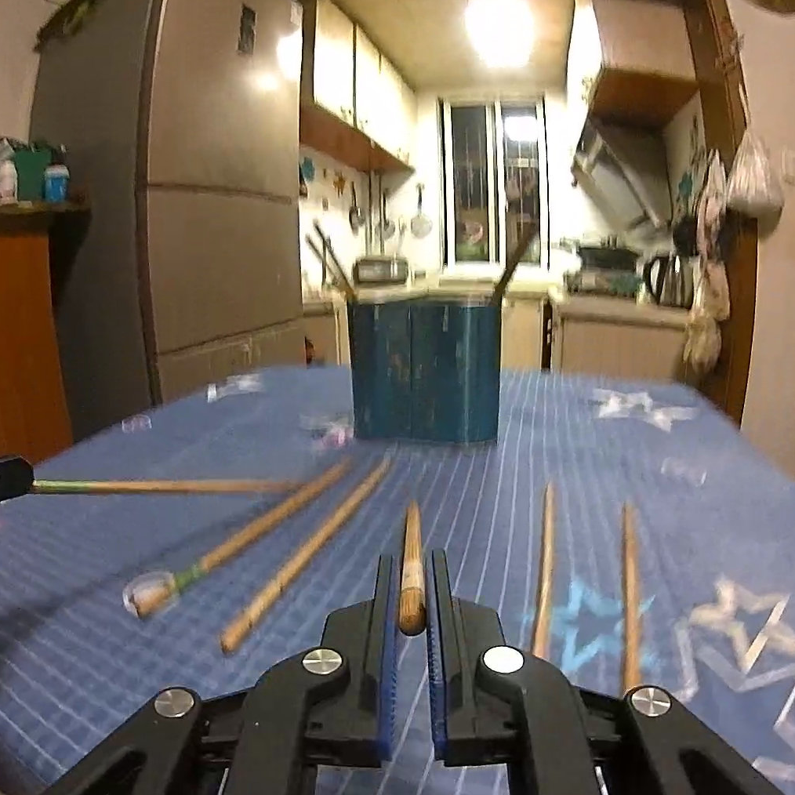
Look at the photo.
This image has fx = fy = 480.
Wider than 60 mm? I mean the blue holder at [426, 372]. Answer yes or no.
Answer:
Yes
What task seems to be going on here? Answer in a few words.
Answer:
Putting wooden sticks into a container
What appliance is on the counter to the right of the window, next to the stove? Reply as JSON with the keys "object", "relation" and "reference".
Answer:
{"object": "kettle", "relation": "next to", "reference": "stove"}
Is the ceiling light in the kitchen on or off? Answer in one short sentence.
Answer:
The ceiling light is on.
